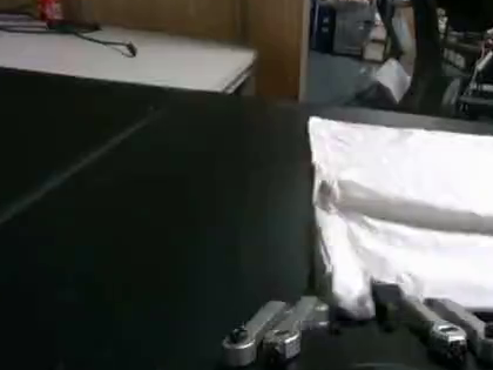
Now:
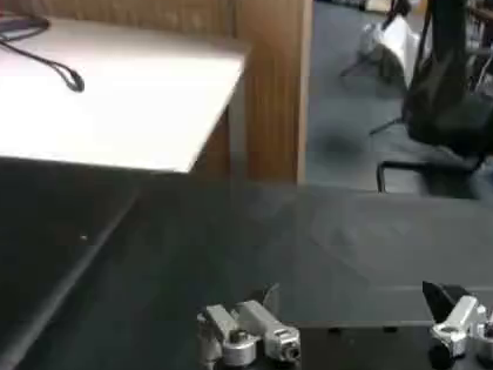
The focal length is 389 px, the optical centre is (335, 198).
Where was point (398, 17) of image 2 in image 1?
[391, 59]
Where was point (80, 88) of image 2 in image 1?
[134, 54]
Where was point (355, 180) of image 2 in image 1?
hidden
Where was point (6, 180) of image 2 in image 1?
[95, 85]
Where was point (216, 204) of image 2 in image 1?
[240, 103]
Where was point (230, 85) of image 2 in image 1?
[246, 63]
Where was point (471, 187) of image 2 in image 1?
hidden
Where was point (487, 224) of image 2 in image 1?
[432, 122]
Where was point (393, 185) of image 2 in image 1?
hidden
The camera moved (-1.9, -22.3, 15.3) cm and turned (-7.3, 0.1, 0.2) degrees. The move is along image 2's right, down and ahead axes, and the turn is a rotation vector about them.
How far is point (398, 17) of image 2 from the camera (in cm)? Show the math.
Same point in image 1: (391, 59)
Lens distortion: small
Without the rotation = (391, 59) rotated by (7.3, -0.1, -0.2) degrees = (393, 0)
Shift in y = 0 - 17 = -17 px
Pixels from centre = 0 - 198 = -198 px
Depth = (focal length * move down - pixels from centre * move ahead) / shift = (389 * (-22.3) - (-198) * 15.3) / (-17) = (-8674.7 - (-3029.4)) / (-17) = -5645.3 / (-17) = 332.1 cm
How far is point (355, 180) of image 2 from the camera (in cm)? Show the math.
Same point in image 1: hidden, so can't triangulate
Depth by eye: about 204.4 cm
